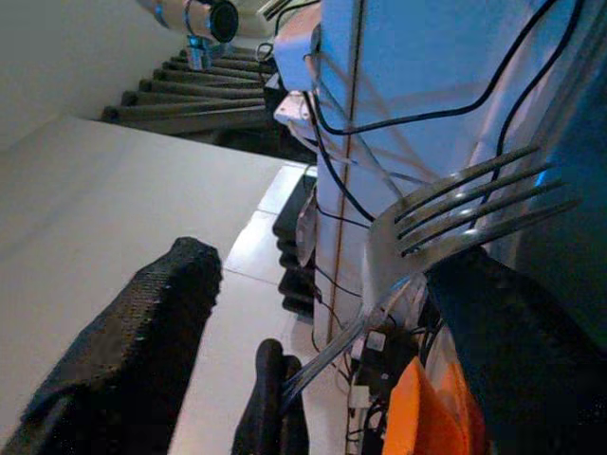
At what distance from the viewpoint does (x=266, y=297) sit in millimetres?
1045

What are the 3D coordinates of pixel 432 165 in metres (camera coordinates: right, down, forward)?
(0.172, -0.073, 0.499)

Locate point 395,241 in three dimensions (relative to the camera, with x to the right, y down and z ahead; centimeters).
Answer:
(2.4, 0.5, 9.7)

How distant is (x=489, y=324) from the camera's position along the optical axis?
0.073m

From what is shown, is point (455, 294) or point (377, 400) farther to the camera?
point (377, 400)

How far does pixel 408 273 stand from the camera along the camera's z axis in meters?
0.089

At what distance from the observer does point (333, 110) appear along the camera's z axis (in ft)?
1.442

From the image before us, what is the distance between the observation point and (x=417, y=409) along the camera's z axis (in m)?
0.317

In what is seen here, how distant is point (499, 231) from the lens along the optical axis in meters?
0.087

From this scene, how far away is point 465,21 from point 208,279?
0.387 m

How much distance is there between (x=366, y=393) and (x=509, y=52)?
0.654 meters

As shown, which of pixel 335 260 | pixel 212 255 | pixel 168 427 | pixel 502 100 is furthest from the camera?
pixel 335 260

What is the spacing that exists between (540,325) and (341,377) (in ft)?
2.977

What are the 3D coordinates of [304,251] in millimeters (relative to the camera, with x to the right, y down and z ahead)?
(3, 53, 628)

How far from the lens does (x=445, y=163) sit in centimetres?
48.8

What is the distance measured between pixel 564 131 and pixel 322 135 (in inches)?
10.52

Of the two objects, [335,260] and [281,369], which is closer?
[281,369]

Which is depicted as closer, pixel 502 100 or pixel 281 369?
pixel 281 369

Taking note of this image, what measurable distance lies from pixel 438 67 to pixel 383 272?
37.8cm

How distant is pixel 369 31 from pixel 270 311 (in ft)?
2.560

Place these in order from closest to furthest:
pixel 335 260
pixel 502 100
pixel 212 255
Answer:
pixel 212 255 → pixel 502 100 → pixel 335 260

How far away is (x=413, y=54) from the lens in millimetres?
402

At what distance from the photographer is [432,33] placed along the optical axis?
381 millimetres
